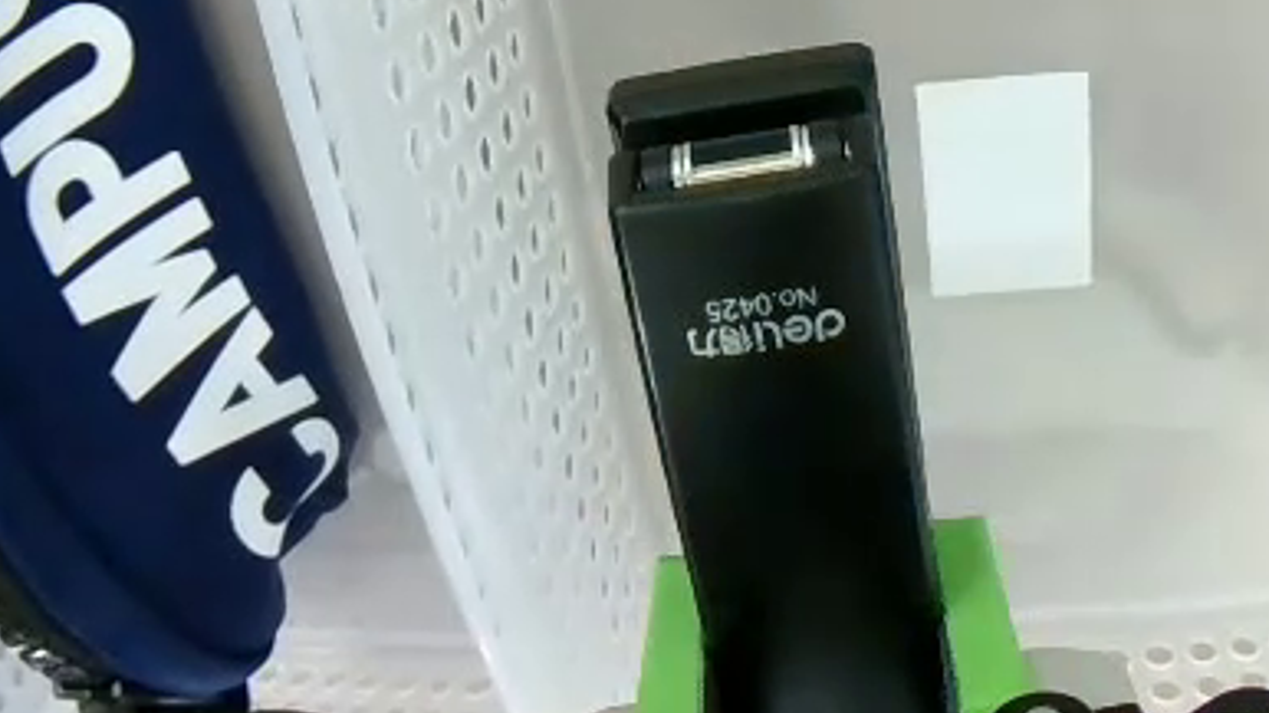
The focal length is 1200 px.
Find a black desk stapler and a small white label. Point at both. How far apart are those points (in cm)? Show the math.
Black desk stapler: at (797, 458), depth ≈ 12.1 cm
Small white label: at (1010, 179), depth ≈ 24.5 cm
Difference in the image plane ≈ 5.9 cm
Depth difference = 24.5 − 12.1 = 12.4 cm
Total distance = √(difference in the image plane² + depth difference²) = √(5.9² + 12.4²) = 13.7 cm
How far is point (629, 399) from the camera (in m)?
0.279
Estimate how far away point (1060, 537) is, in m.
0.295
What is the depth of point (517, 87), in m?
0.222
